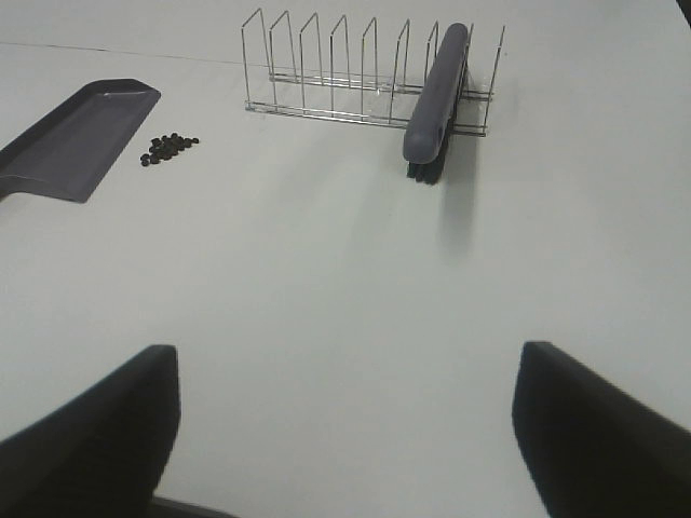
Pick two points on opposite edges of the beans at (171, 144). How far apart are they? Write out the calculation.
Actual size ≈ 6.1 cm
Opposite edges: (140, 156), (192, 138)
Size in the image = sqrt((192 - 140)^2 + (156 - 138)^2) = 55 px
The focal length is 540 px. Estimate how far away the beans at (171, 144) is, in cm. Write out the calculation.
Distance = focal length * actual size / size in the image = 540 * 6.1 / 55 = 59.9 cm
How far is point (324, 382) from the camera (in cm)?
40.5
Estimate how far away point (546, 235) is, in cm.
51.6
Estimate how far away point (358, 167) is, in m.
0.59
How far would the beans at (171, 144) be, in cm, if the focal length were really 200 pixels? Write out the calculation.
Distance = focal length * actual size / size in the image = 200 * 6.1 / 55 = 22.2 cm
